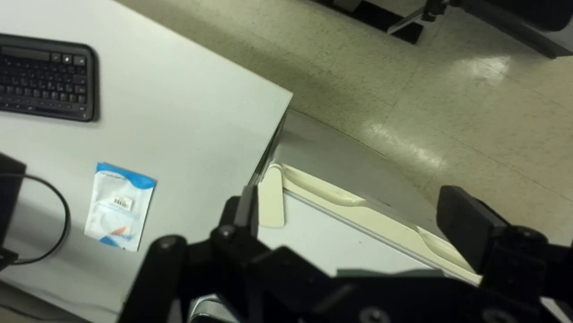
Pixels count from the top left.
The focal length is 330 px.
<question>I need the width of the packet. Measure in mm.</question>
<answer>145 millimeters</answer>
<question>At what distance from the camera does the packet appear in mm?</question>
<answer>820 millimeters</answer>
